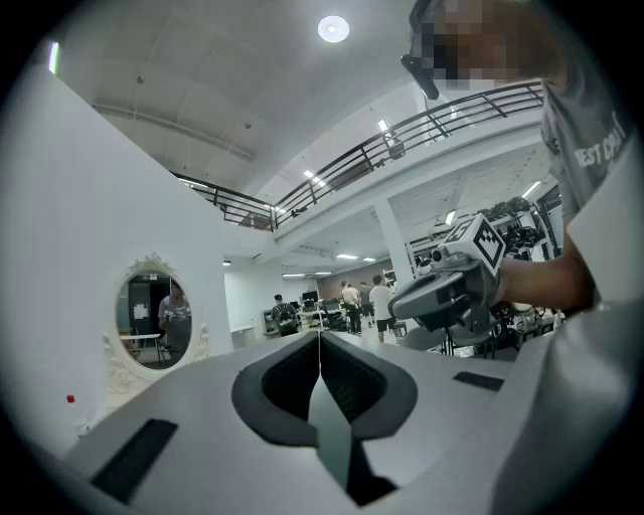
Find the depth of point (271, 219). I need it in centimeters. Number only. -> 354
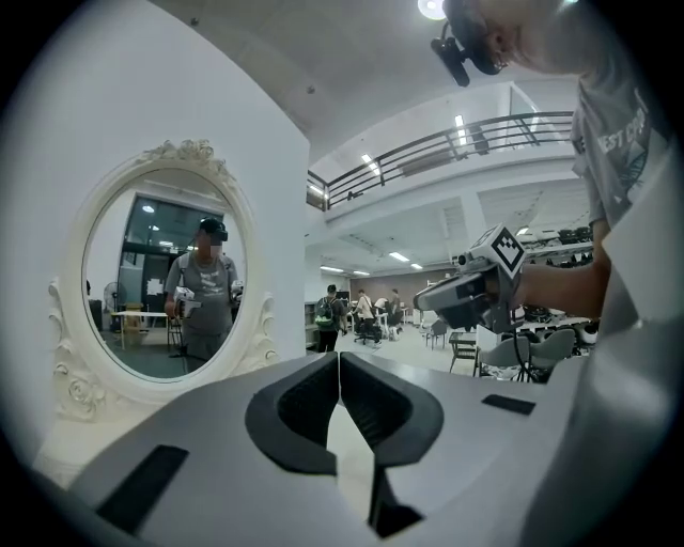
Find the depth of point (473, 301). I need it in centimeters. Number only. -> 21
